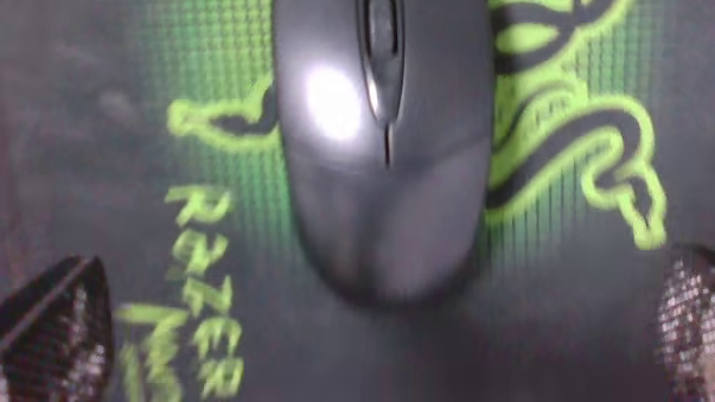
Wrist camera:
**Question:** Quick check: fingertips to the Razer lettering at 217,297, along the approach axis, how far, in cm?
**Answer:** Around 9.1 centimetres to go.

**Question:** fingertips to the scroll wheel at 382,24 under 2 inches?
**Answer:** no

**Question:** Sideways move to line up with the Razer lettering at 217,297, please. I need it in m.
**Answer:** 0.045 metres left, approximately.

